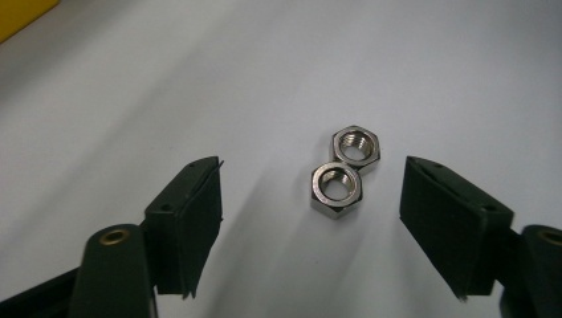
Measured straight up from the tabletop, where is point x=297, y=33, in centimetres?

0.0

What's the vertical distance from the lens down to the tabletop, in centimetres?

11.9

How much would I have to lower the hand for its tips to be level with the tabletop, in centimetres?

1.6

